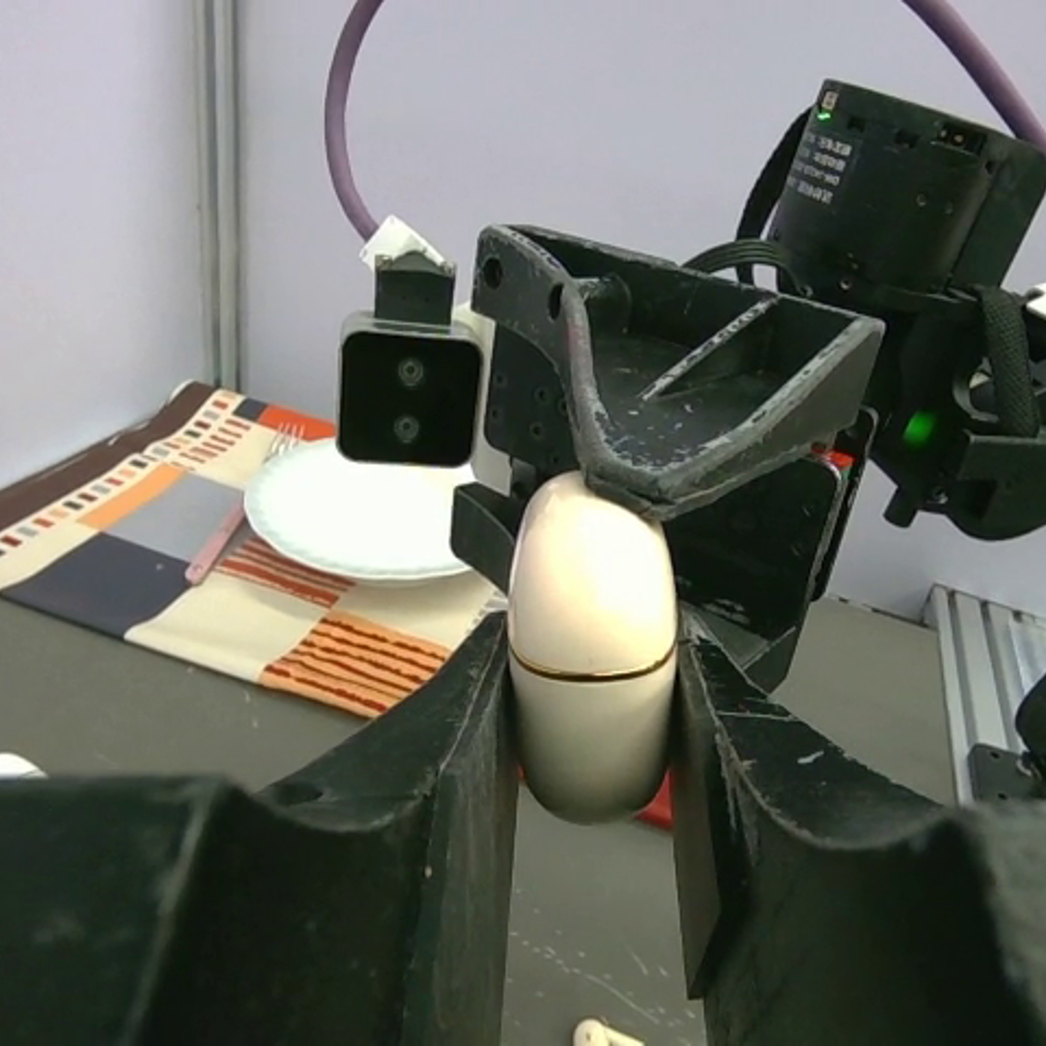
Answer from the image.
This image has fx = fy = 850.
**Question:** how big is the earbud seen at (593, 604) lengthwise
Reply in plain English.
**Answer:** around 1.7 inches

**Question:** What's the camera's distance to the earbud seen at (593, 604)? Reply in plain English.
**Answer:** Looks like 4.1 inches.

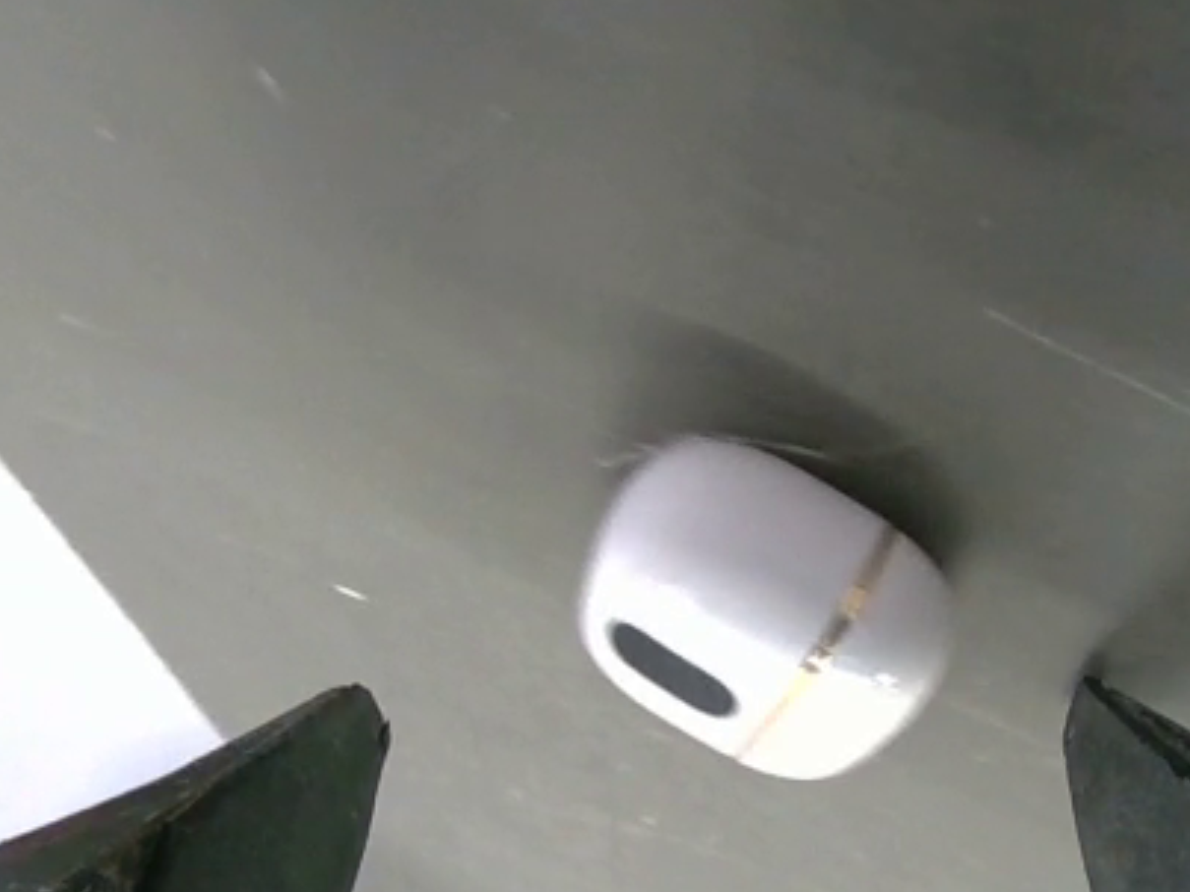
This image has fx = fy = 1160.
**Question:** What's the camera's distance to the white charging case seen at (763, 612)? Reply in plain English.
**Answer:** Looks like 5.0 inches.

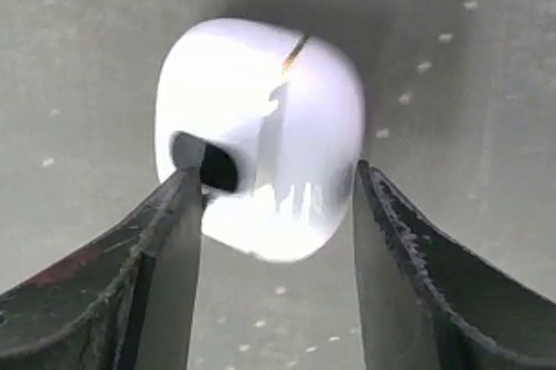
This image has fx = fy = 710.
**Question:** What's the camera's distance to the white charging case seen at (262, 102)? Reply in plain English.
**Answer:** Looks like 5.7 inches.

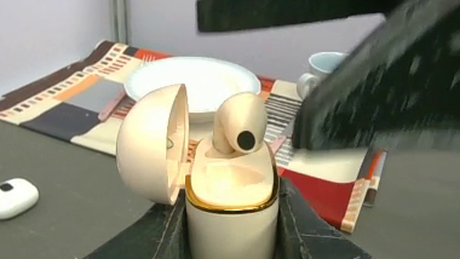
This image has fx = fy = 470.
**Question:** What's the camera's distance to the white earbud seen at (241, 116)? Reply in plain English.
**Answer:** Looks like 5.1 inches.

